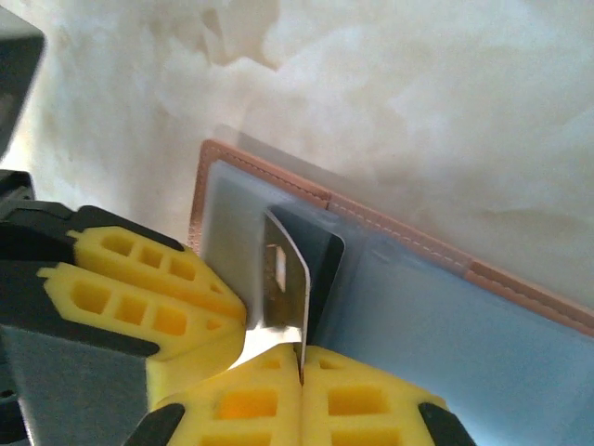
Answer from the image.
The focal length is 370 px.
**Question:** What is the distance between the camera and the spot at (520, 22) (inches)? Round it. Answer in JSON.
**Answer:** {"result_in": 3}

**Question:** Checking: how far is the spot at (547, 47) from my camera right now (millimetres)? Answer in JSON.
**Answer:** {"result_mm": 80}

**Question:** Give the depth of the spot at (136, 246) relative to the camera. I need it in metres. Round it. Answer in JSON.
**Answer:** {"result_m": 0.13}

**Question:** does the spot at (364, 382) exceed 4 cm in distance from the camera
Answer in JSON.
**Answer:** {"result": true}

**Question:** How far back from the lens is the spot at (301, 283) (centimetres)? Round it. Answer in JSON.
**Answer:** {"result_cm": 10}

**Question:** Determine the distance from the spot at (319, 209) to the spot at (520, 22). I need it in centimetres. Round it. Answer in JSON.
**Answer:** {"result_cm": 7}

